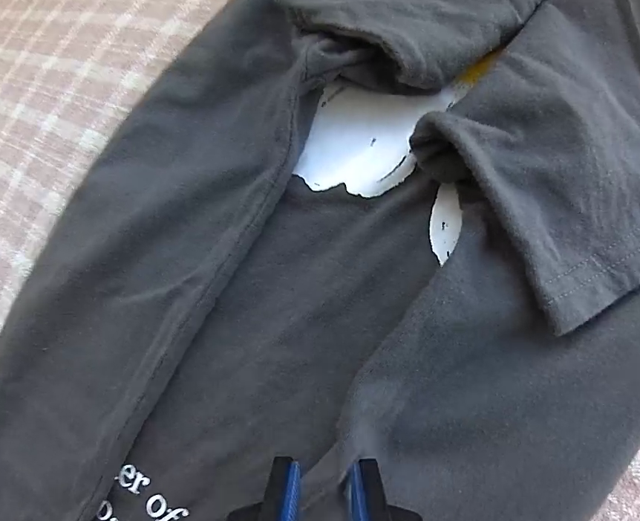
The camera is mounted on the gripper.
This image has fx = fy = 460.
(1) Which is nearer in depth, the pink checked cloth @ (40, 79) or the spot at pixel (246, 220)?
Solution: The spot at pixel (246, 220).
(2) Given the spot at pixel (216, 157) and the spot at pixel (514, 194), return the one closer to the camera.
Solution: The spot at pixel (514, 194).
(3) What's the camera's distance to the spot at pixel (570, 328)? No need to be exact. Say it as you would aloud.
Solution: Sixteen centimetres.
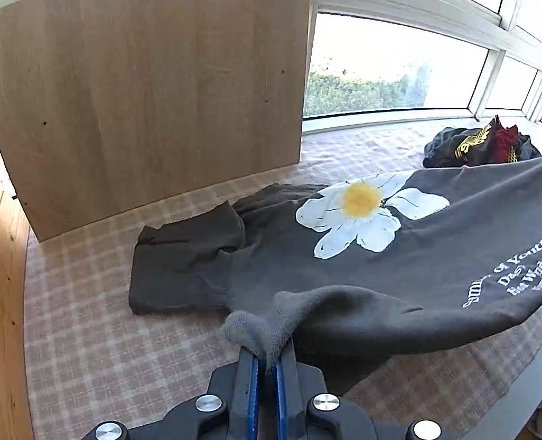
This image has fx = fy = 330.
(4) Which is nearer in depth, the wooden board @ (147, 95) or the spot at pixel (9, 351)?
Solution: The spot at pixel (9, 351).
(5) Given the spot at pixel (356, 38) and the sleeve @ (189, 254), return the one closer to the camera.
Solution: The sleeve @ (189, 254).
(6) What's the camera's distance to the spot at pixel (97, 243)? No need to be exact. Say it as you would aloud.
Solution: Fifty centimetres.
